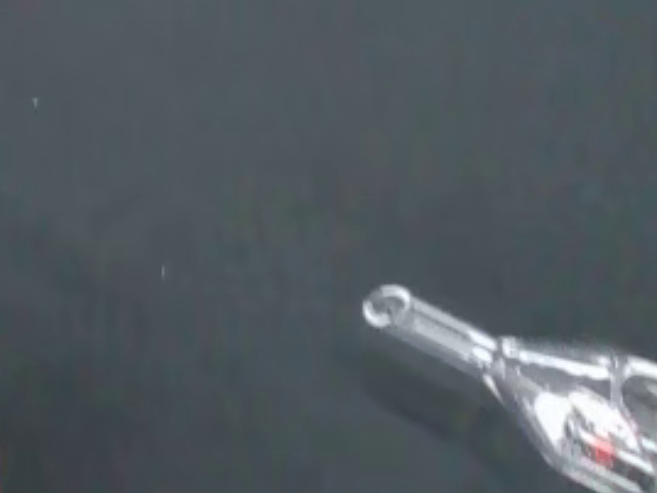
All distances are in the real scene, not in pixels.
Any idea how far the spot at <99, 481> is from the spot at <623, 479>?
Just about 143 millimeters.

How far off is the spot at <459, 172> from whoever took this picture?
I'd say 449 millimeters.

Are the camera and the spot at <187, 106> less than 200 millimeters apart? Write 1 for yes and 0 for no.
0

